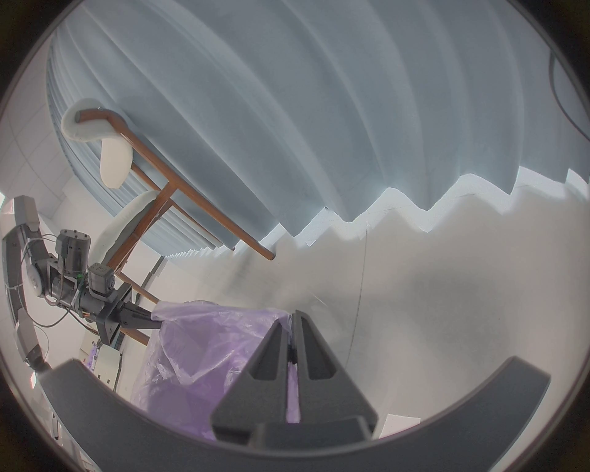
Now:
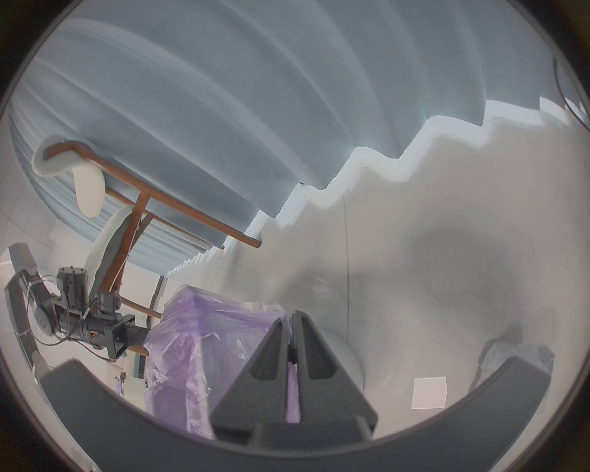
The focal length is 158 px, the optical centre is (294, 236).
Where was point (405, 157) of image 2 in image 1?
[433, 209]
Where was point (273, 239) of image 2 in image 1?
[288, 255]
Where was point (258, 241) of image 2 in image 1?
[272, 254]
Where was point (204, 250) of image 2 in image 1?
[213, 246]
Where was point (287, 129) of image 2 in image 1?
[329, 159]
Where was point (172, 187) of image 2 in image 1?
[200, 182]
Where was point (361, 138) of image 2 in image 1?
[395, 180]
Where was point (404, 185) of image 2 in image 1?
[426, 236]
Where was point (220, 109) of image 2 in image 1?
[266, 121]
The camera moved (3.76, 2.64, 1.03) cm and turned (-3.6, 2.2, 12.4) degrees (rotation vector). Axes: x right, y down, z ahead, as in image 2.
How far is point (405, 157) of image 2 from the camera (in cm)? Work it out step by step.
In image 1: (433, 209)
Lens distortion: too large to triangulate
Estimated depth ≈ 30.0 cm
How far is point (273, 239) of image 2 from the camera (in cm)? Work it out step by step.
In image 1: (288, 255)
Lens distortion: small
Corrected for the turn = (288, 255) rotated by (3.6, -2.2, -12.4) degrees = (285, 247)
Parallax in x = 285 − 273 = 12 px
Pixels from centre = 285 − 294 = -9 px
Depth = (focal length × move right − pixels from centre × move ahead) / parallax = (158 × 3.76 − (-9) × 1.03) / 12 = (594.08 − (-9.27)) / 12 = 603.35 / 12 = 50.3 cm
